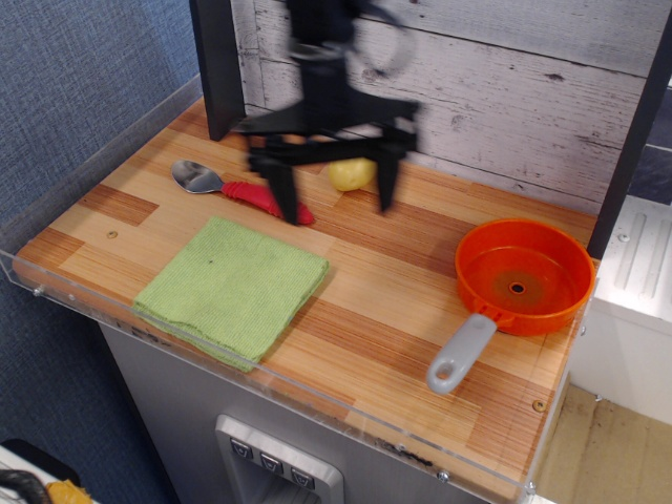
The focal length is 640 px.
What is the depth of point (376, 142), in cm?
35.9
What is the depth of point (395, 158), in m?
0.36
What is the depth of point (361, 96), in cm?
36.3
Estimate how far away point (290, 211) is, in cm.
37.9
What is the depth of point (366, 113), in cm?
34.8
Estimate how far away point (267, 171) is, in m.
0.36
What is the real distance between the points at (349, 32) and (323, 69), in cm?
2.3
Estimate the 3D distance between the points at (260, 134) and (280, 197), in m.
0.04
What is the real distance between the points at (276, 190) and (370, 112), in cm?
6.9
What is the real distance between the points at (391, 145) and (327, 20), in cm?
7.9
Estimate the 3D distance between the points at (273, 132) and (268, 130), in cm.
0.3
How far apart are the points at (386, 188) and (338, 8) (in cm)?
10.6
